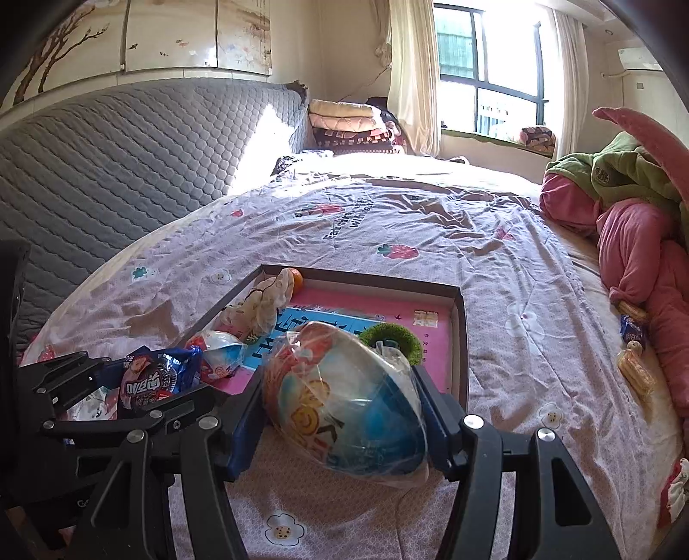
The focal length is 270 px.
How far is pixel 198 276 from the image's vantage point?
1.397ft

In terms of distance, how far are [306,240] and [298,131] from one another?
1359 mm

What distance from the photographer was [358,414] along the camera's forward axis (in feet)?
0.248

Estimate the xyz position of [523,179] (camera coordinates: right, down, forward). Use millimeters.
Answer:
(1068, -715, 1162)

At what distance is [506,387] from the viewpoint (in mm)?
230

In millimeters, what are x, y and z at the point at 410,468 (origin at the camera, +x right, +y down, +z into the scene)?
(25, 62, 81)

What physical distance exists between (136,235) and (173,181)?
24.2 centimetres

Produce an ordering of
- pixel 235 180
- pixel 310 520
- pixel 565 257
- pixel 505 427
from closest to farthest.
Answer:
pixel 310 520, pixel 505 427, pixel 565 257, pixel 235 180

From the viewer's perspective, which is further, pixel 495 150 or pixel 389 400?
pixel 495 150

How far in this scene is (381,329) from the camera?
0.285 metres

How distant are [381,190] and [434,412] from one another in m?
0.802

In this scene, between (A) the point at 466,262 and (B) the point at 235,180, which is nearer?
(A) the point at 466,262

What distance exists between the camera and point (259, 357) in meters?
0.286

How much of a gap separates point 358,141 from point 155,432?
199.1cm

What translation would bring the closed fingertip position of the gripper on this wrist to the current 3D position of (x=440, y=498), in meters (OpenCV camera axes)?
(0.074, 0.114, 0.021)

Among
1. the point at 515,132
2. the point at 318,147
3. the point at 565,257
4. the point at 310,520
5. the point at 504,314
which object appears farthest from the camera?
the point at 515,132

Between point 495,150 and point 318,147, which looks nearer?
point 318,147

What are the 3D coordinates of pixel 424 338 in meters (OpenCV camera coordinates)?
(0.095, 0.043, 0.295)

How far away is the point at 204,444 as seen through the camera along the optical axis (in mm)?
61

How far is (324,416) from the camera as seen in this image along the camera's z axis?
0.075 m

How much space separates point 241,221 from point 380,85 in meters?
2.451

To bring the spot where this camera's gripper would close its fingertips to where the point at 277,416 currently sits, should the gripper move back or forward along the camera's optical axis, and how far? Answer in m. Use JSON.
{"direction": "back", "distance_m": 0.048}

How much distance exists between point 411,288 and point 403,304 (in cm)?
2.5

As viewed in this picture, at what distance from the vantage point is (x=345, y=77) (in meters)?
1.985

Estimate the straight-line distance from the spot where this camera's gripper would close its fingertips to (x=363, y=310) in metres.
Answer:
0.221

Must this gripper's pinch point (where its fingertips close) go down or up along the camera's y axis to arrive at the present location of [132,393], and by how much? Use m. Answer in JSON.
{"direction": "down", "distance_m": 0.020}

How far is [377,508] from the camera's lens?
0.499 ft
